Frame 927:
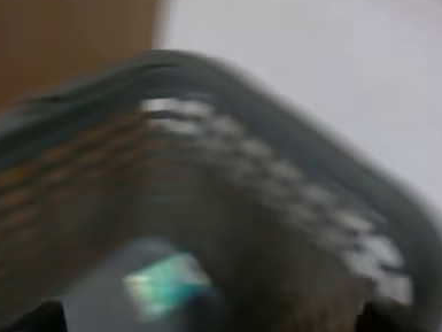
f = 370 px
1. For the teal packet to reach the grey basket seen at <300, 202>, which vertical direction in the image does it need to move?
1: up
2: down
1
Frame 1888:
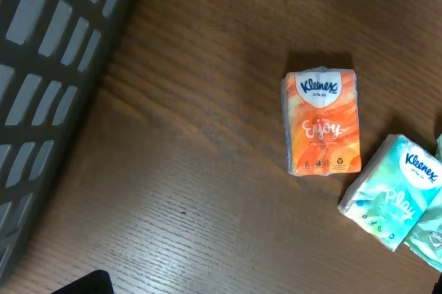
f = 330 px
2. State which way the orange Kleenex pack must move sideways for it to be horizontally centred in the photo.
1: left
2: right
1
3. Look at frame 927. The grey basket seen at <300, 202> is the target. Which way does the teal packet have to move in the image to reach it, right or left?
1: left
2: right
2
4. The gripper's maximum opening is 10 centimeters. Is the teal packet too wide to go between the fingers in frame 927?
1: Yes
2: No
2
